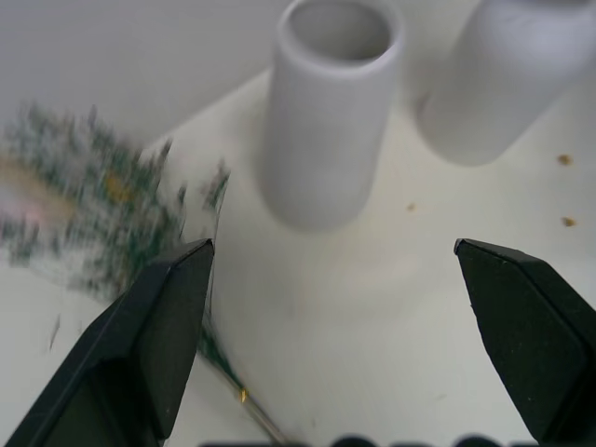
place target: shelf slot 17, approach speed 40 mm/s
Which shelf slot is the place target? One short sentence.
The place target is shelf slot 17.

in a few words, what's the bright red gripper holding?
Nothing, and the gripper is black.

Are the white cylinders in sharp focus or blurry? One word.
Blurry

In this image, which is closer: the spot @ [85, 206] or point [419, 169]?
spot @ [85, 206]

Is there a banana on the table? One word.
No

